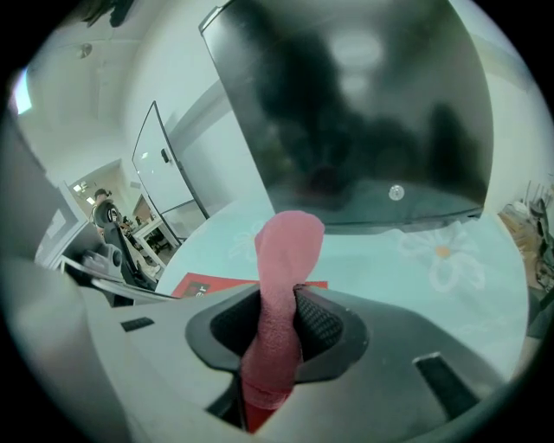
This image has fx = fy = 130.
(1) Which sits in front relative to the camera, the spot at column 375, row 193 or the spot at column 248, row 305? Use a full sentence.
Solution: Of the spot at column 375, row 193 and the spot at column 248, row 305, the lower depth value goes to the spot at column 248, row 305.
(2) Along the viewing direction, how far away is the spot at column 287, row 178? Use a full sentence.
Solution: The spot at column 287, row 178 appears at a camera distance of 0.199 metres.
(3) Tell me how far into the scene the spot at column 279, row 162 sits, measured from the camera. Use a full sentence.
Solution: The distance from the camera to the spot at column 279, row 162 is 0.189 metres.
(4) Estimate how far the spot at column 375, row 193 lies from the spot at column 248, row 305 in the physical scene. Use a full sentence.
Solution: Going straight from the spot at column 248, row 305 to the spot at column 375, row 193 covers 0.191 metres.
